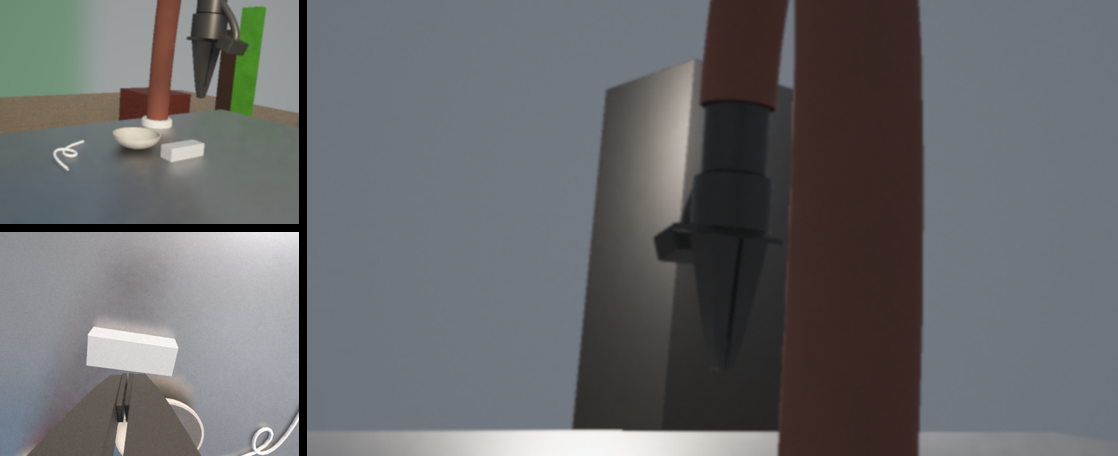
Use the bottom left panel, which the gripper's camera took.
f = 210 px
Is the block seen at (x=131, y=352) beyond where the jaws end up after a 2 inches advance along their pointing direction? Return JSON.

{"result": true}

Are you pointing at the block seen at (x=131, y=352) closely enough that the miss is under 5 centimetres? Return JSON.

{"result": true}

